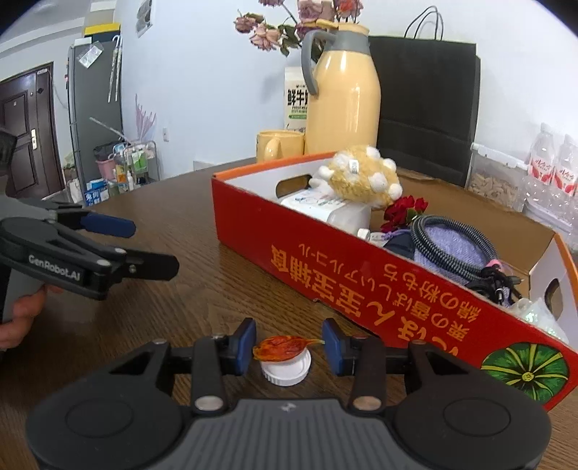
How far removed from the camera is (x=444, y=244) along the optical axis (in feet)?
0.656

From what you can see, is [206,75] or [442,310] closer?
[442,310]

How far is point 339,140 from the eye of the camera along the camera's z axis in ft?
1.424

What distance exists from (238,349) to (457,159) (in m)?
0.510

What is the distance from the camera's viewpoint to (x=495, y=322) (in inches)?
4.05

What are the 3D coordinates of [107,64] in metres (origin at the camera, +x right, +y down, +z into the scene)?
(-1.741, -1.877, 1.588)

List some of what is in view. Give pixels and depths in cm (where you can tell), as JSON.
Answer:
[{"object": "coiled cable", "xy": [452, 246]}, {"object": "red cardboard box", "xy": [361, 282], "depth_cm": 15.9}, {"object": "white bottle cap", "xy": [285, 369], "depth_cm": 14.6}, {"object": "yellow plush toy", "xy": [365, 177], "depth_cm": 22.6}]

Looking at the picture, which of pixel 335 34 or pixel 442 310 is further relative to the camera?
pixel 335 34

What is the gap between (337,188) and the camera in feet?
0.808

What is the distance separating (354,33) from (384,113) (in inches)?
7.54

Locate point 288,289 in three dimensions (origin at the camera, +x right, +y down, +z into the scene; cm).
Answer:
(-0.1, 2.3, 21.9)

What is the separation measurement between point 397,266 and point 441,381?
8.4 cm

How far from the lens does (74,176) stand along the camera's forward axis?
6.797 ft

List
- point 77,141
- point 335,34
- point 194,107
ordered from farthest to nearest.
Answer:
1. point 77,141
2. point 194,107
3. point 335,34

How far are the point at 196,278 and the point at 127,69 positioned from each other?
255.0cm

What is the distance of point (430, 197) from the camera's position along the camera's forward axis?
311 mm

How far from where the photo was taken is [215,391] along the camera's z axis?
2.41 inches

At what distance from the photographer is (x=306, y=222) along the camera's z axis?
17.1cm
